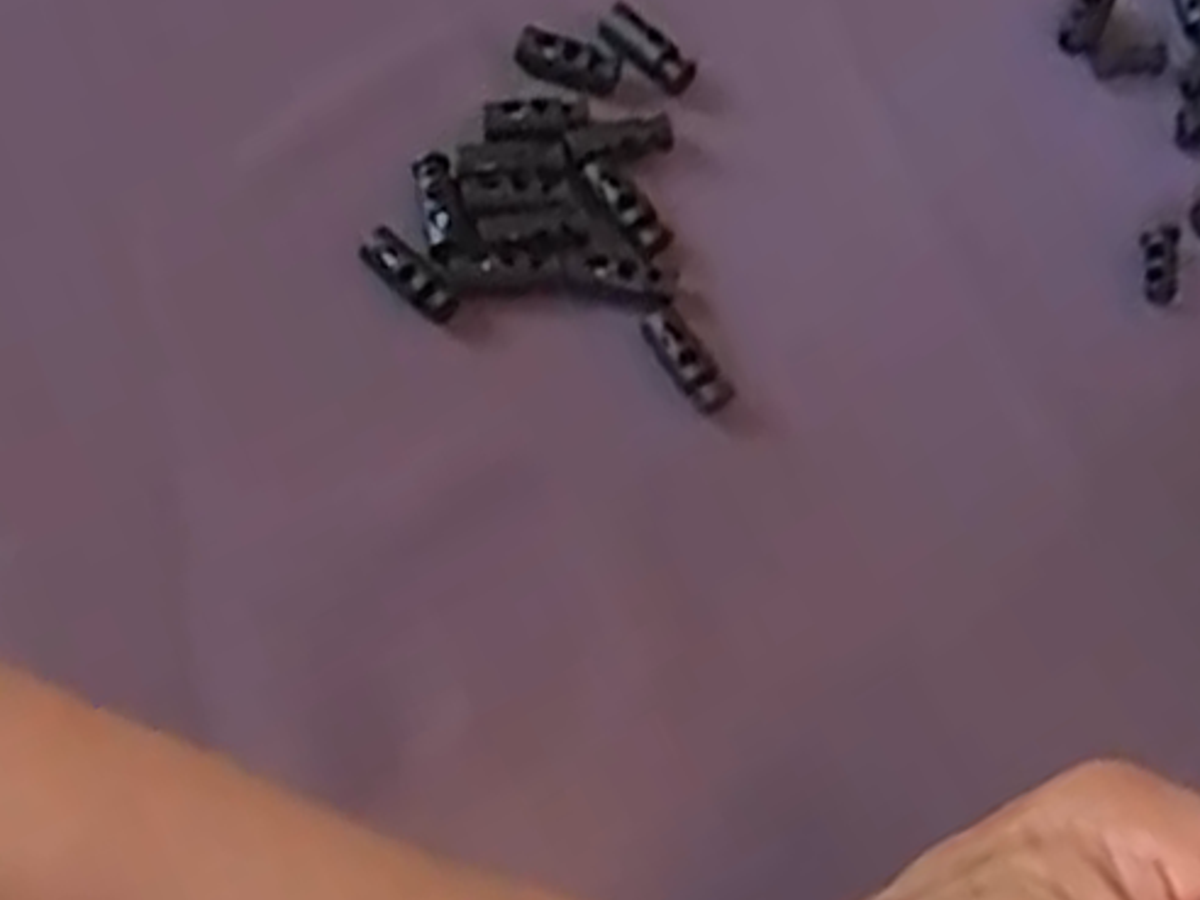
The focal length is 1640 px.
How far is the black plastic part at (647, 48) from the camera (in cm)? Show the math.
Edges: (604, 16), (690, 85)
Actual size ≈ 2.6 cm
Apparent size = √((690 - 604)² + (85 - 16)²) = 110 px
Distance = focal length · actual size / apparent size = 1640 · 2.6 / 110 = 38.8 cm
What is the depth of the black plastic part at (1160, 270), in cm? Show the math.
Edges: (1160, 223), (1160, 307)
Actual size ≈ 1.9 cm
Apparent size = 307 - 223 = 84 px
Distance = focal length · actual size / apparent size = 1640 · 1.9 / 84 = 37.1 cm
